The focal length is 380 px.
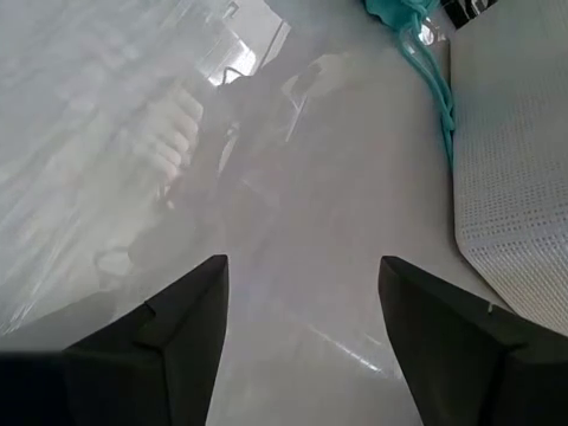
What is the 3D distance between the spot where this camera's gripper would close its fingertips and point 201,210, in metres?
0.073

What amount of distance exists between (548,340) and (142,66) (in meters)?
0.166

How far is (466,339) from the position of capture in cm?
6.9

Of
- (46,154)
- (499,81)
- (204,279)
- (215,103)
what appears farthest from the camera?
(499,81)

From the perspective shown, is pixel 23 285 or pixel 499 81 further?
pixel 499 81

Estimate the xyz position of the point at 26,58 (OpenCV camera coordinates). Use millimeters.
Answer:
(-90, -54, 130)

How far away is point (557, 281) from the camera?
29.2 cm

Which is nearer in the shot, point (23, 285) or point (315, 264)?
point (23, 285)

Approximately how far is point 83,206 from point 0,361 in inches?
4.23

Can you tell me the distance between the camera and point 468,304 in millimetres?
76

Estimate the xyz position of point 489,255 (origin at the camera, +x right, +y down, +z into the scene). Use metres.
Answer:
(0.164, 0.034, 0.312)

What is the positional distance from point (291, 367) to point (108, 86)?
5.68 inches

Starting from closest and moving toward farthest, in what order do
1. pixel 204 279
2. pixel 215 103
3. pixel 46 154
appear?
1. pixel 204 279
2. pixel 46 154
3. pixel 215 103

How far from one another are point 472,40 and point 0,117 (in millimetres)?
455

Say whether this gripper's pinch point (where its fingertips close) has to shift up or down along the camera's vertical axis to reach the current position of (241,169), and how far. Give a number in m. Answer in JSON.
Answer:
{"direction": "up", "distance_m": 0.040}

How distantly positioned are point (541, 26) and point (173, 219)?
0.396 m

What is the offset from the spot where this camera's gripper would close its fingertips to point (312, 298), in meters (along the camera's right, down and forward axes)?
(0.008, 0.025, 0.090)

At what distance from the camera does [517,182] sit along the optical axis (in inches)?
12.39

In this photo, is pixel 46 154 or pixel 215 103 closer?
pixel 46 154

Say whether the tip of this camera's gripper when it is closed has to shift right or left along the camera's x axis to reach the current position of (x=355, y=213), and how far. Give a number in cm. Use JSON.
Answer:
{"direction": "right", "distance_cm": 3.8}

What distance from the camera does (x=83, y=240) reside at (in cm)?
12.8

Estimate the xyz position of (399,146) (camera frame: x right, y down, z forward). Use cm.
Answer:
(9.3, -5.4, 31.4)

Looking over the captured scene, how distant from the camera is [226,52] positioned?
201 mm

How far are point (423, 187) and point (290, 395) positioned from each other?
0.704 feet

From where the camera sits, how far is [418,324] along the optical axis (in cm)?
8.5

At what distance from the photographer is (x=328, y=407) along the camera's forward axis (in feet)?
0.613

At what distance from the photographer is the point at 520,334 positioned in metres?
0.065
